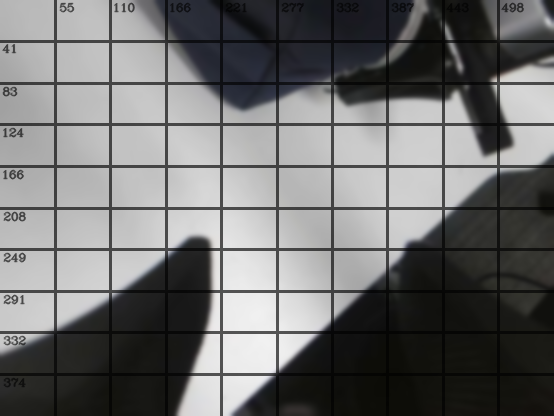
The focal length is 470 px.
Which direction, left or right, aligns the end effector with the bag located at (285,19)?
Left.
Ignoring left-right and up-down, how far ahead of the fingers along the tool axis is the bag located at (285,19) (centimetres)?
Approx. 12.5 centimetres.
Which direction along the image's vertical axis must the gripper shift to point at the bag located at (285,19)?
Up.
